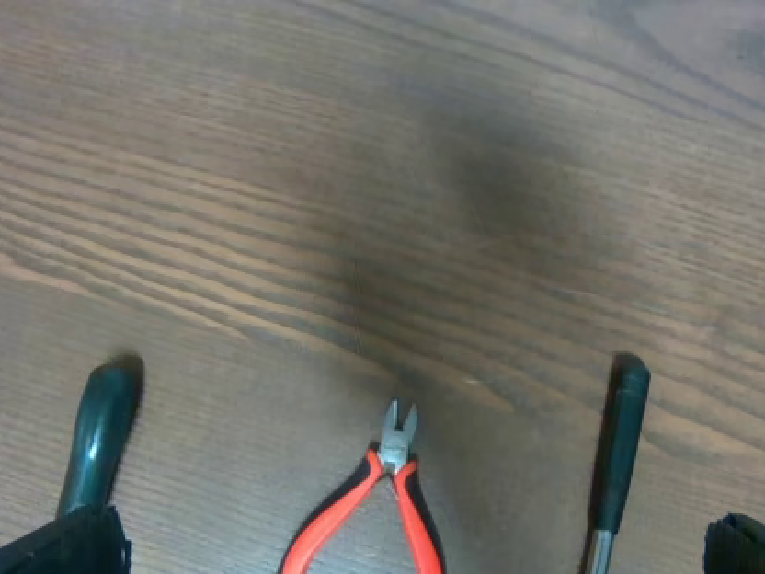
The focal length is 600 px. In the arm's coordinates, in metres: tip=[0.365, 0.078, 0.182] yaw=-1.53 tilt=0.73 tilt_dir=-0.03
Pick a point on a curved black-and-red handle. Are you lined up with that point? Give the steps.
Curved black-and-red handle: at (333, 512)
Going straight down, the gripper lands at: (389, 514)
Error right in the image ≈ -0.025 m
Error up in the image ≈ 0.001 m
Image right, in the arm's axes = (cos(yaw), sin(yaw)) = (cos(-1.53), sin(-1.53)) = (0.041, -0.999)
Image up, in the arm's axes = (-sin(yaw), cos(yaw)) = (0.999, 0.041)
Move = error right × image right + error up × image up = -0.025 × (0.041, -0.999) + 0.001 × (0.999, 0.041) = (0.000, 0.025) m
New position = tip + move = (0.365, 0.078) + (0.000, 0.025) = (0.365, 0.103) m
Distance to move = √(0.000² + 0.025²) = 0.025 m
Lined up (within 0.02 m)? 0.025 ≥ 0.02, so no
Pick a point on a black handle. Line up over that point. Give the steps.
Black handle: at (109, 403)
Going straight down, the gripper lands at: (389, 514)
Error right in the image ≈ -0.127 m
Error up in the image ≈ 0.047 m
Image right, in the arm's axes = (cos(yaw), sin(yaw)) = (cos(-1.53), sin(-1.53)) = (0.041, -0.999)
Image up, in the arm's axes = (-sin(yaw), cos(yaw)) = (0.999, 0.041)
Move = error right × image right + error up × image up = -0.127 × (0.041, -0.999) + 0.047 × (0.999, 0.041) = (0.042, 0.129) m
New position = tip + move = (0.365, 0.078) + (0.042, 0.129) = (0.407, 0.207) m
Distance to move = √(0.042² + 0.129²) = 0.136 m
Lined up already (within 0.02 m)? 0.136 ≥ 0.02, so no
